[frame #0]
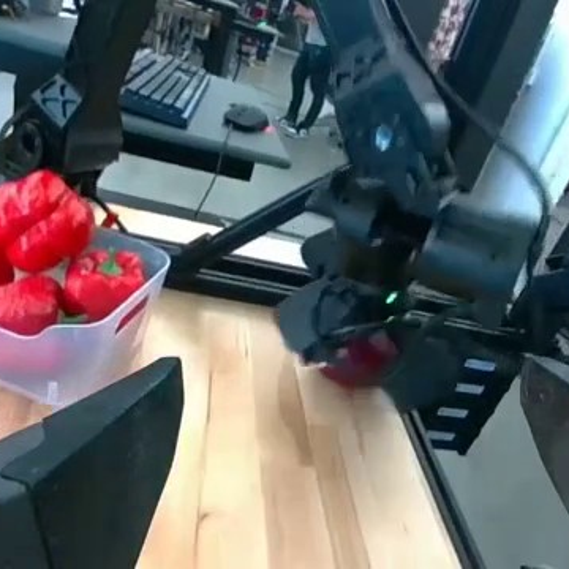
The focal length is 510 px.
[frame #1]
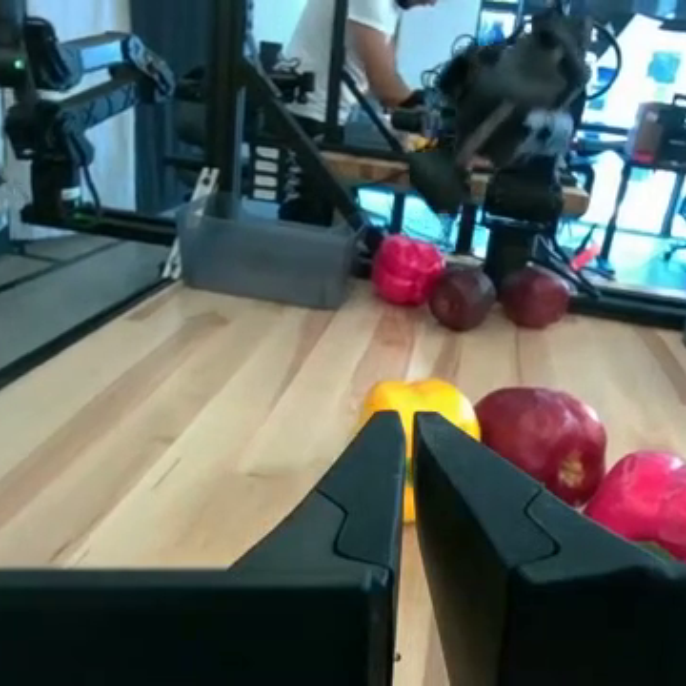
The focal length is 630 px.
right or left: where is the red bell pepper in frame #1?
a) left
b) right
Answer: b
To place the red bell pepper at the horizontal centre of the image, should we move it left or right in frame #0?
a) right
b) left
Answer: a
